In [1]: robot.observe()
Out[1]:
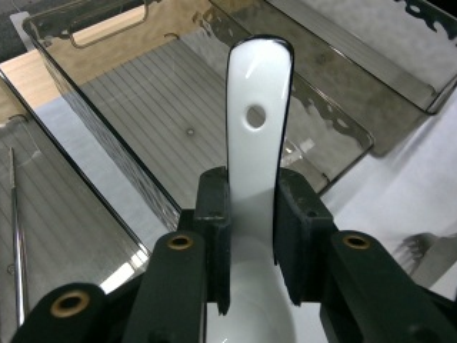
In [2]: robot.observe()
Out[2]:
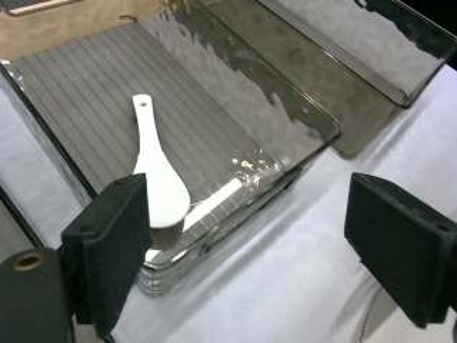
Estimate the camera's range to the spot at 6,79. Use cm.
The depth is 17.0 centimetres.
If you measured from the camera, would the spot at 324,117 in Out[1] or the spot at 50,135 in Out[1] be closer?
The spot at 50,135 in Out[1], it seems.
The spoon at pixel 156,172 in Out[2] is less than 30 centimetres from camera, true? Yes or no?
Yes
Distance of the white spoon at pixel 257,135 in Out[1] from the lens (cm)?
It's roughly 8.5 centimetres from the lens.
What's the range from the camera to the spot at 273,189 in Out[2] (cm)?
That's 17.1 centimetres.
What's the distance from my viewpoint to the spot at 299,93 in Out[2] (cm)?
That's 21.9 centimetres.
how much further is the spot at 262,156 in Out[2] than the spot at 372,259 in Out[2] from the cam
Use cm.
Around 18.5 centimetres, I think.
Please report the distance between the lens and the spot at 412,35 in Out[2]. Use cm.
Depth: 33.4 centimetres.
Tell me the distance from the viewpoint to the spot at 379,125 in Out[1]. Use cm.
Roughly 29.9 centimetres.
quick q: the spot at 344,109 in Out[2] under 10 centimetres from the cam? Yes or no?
No
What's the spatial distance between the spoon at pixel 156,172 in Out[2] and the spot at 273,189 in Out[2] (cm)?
Just about 9.7 centimetres.
